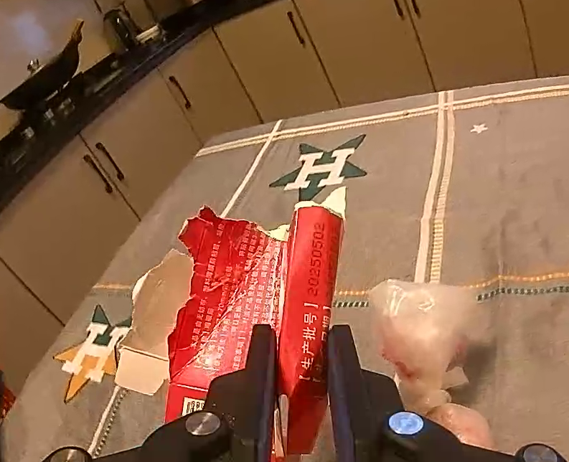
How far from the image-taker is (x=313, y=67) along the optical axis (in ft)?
4.996

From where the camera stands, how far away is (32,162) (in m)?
0.947

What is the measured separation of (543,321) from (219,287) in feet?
0.595

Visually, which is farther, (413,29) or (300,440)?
(413,29)

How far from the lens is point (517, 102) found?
376 millimetres

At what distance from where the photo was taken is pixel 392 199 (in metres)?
0.350

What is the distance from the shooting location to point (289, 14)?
1406 mm

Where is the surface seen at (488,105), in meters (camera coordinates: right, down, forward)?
(0.203, -0.124, 0.393)

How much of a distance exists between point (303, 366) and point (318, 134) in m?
0.407

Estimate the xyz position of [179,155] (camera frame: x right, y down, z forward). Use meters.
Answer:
(-0.342, -0.246, 1.394)

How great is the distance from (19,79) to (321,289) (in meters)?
1.727

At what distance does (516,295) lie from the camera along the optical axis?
232 millimetres

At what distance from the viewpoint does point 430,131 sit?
0.400m

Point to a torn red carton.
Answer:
(260, 293)

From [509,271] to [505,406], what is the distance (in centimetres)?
9.1

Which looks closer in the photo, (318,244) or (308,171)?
(318,244)

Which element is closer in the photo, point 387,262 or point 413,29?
point 387,262

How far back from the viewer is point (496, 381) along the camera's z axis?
201 millimetres
